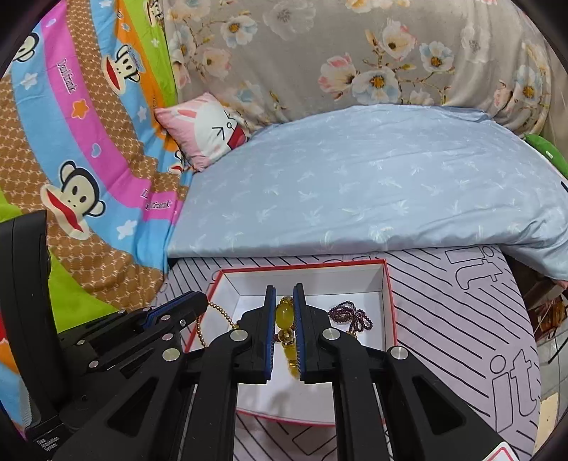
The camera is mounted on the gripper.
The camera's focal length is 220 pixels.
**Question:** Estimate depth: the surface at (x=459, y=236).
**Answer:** roughly 0.264m

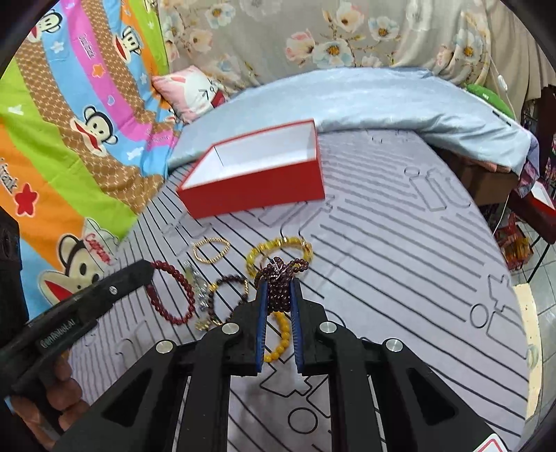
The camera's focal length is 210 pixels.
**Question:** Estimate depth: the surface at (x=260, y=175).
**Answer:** roughly 0.280m

